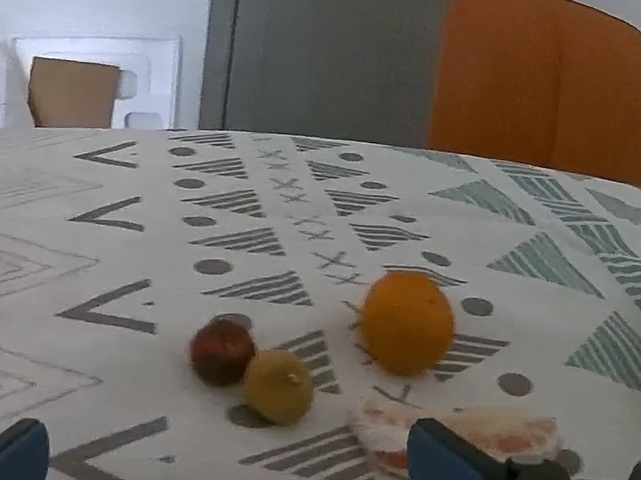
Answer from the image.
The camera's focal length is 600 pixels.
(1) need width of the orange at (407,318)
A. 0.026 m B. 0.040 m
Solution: B
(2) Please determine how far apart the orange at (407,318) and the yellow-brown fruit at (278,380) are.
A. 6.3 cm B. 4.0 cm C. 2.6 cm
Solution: A
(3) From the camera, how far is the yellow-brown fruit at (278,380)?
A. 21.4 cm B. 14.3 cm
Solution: A
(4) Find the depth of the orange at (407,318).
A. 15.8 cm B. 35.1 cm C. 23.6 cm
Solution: C
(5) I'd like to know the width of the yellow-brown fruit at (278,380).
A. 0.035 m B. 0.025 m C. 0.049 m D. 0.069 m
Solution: B
